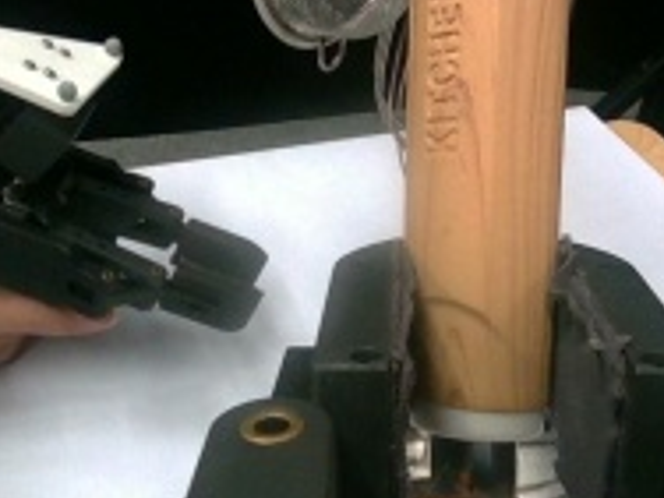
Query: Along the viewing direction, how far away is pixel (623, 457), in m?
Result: 0.073 m
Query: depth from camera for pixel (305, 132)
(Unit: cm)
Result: 145.7 cm
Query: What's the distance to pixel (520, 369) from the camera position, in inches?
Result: 3.7 in
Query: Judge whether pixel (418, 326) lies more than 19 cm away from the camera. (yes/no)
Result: no
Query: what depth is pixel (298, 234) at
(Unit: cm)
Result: 46.4 cm
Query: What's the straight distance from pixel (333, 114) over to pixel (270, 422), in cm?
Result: 144.4 cm
